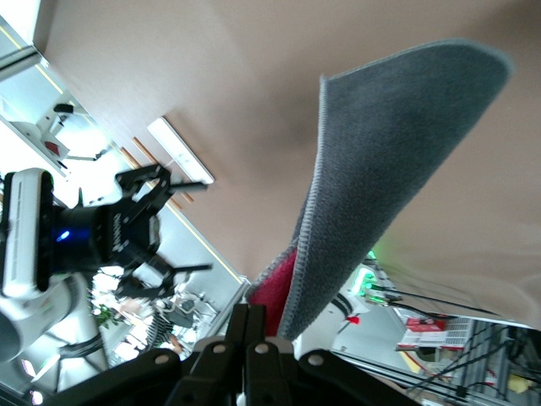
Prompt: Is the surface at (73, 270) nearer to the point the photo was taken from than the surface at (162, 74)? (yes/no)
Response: Yes.

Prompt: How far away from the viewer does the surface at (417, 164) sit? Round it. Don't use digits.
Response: Nineteen centimetres.

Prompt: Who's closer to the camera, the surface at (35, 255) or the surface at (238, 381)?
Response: The surface at (238, 381).

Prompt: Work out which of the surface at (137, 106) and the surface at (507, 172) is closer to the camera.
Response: The surface at (507, 172).

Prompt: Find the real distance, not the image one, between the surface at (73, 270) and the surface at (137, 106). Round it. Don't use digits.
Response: Seventy-five centimetres.

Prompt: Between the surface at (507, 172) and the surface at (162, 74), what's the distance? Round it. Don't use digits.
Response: Seventy-five centimetres.

